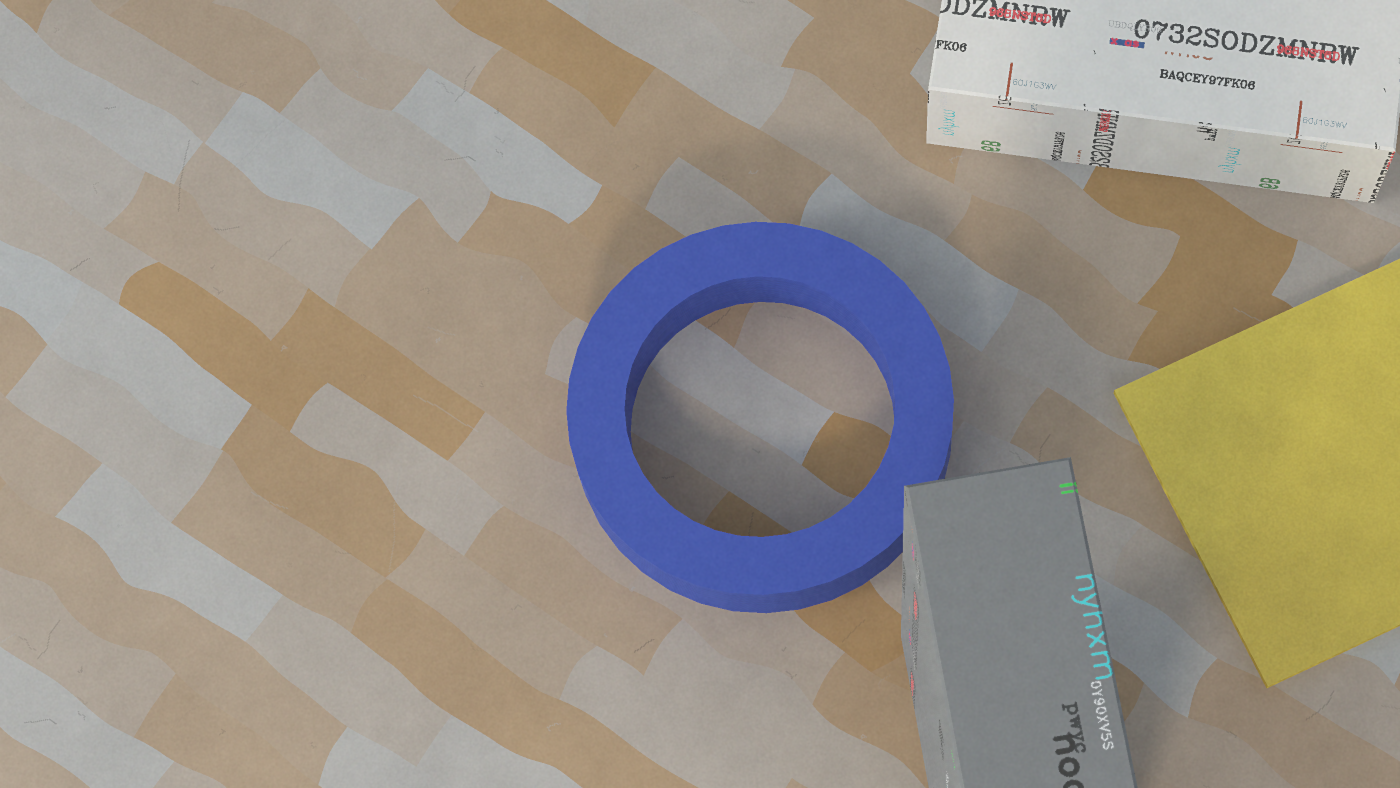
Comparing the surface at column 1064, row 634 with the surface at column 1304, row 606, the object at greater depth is the surface at column 1304, row 606.
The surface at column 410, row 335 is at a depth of 38.6 inches.
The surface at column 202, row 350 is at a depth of 38.7 inches.
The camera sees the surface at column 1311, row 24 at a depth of 37.2 inches.
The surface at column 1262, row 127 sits 36.9 inches from the camera.
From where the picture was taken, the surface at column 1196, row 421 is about 37.7 inches away.
